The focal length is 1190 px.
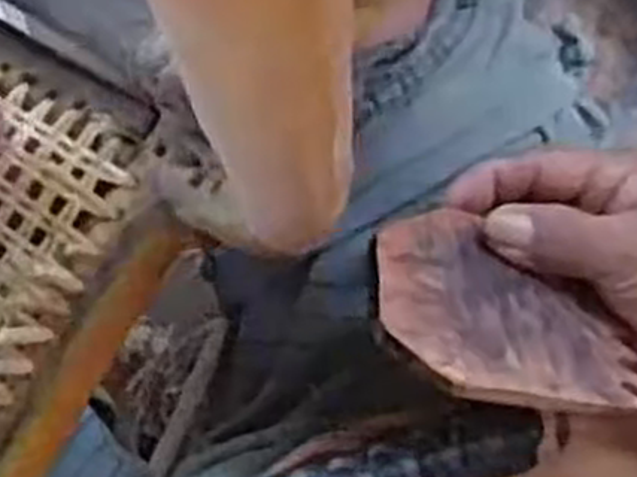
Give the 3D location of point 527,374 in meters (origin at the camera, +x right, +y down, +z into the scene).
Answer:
(0.070, 0.046, 0.407)

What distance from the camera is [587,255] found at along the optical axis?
0.425 metres

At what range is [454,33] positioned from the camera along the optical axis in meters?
0.466

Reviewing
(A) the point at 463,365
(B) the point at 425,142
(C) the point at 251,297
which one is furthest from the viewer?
(C) the point at 251,297

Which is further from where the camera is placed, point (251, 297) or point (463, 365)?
point (251, 297)

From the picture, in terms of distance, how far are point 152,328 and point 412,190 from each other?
1.467 feet

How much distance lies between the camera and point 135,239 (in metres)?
0.399

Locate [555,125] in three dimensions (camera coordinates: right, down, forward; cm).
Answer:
(9.7, -4.6, 50.7)

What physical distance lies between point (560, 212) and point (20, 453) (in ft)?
0.688

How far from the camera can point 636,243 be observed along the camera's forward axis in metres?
0.425

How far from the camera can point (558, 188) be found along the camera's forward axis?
0.446 meters

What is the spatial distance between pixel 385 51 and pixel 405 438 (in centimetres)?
14.5

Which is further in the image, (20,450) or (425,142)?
(425,142)

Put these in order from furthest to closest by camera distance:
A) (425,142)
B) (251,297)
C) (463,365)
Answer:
(251,297), (425,142), (463,365)

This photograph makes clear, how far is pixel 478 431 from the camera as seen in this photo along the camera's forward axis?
443 mm

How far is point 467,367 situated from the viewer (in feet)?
1.322

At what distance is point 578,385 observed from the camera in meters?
0.417

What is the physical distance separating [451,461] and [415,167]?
0.369ft

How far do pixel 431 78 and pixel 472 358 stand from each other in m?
0.115

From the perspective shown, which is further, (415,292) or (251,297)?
(251,297)

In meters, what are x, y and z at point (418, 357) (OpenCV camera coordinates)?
(0.033, 0.039, 0.396)

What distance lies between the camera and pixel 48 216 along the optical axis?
41.6cm

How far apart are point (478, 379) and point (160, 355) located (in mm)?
507
